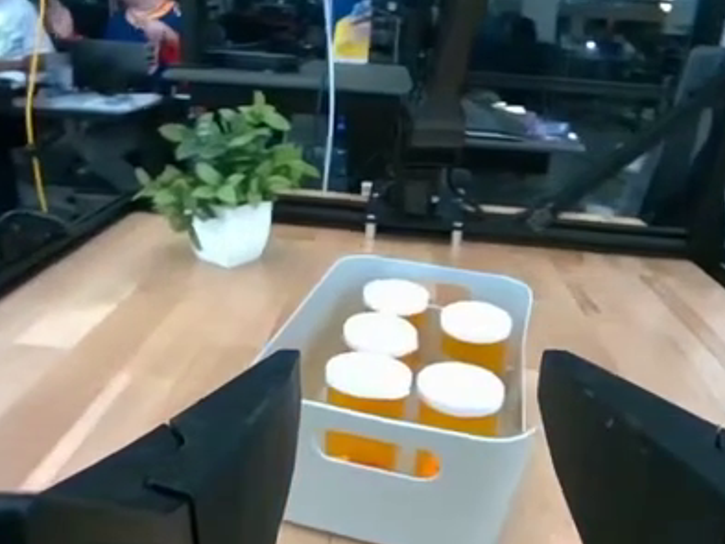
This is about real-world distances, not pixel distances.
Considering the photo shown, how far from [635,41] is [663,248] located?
10.017 ft

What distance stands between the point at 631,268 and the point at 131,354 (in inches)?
21.74

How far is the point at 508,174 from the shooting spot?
3.574ft

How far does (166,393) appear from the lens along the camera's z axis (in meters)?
0.41

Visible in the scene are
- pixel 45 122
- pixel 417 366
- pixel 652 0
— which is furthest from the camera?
pixel 652 0

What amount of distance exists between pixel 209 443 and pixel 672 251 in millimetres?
783

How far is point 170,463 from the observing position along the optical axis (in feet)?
0.21

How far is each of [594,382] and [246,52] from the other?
46.38 inches

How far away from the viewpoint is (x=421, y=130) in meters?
0.69

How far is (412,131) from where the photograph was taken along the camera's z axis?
0.69 meters

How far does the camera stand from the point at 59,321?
0.48 meters

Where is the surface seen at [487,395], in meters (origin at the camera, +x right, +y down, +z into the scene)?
(0.065, 0.064, 0.312)

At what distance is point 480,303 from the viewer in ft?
1.36

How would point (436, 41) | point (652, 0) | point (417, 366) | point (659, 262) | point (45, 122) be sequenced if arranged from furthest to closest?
point (652, 0) > point (45, 122) > point (659, 262) > point (436, 41) > point (417, 366)

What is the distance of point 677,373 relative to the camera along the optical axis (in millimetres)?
486

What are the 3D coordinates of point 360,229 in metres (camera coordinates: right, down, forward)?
(-0.003, -0.054, 0.757)

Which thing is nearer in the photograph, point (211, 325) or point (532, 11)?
point (211, 325)

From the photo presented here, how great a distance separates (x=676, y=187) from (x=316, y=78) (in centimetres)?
62.9

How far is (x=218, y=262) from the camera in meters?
0.62

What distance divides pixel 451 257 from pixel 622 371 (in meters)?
0.25

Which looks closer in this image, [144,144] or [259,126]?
[259,126]

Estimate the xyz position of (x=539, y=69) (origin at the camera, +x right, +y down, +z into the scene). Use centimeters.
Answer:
(94.0, -107.9, 316.5)

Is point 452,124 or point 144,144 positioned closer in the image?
point 452,124
